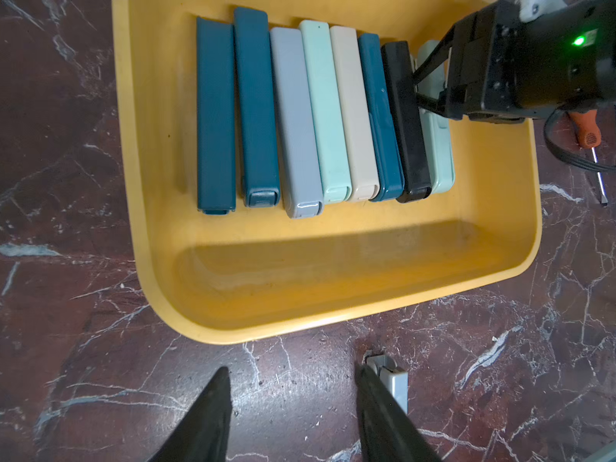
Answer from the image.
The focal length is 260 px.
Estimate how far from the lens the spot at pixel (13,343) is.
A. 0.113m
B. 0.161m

B

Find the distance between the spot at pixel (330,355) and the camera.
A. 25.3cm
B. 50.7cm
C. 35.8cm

A

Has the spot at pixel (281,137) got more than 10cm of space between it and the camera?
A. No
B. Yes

B

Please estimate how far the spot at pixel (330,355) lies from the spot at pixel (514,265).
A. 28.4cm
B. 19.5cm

B

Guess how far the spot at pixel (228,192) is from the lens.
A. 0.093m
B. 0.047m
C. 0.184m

C

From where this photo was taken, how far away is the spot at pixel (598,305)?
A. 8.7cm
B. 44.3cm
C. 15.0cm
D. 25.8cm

B

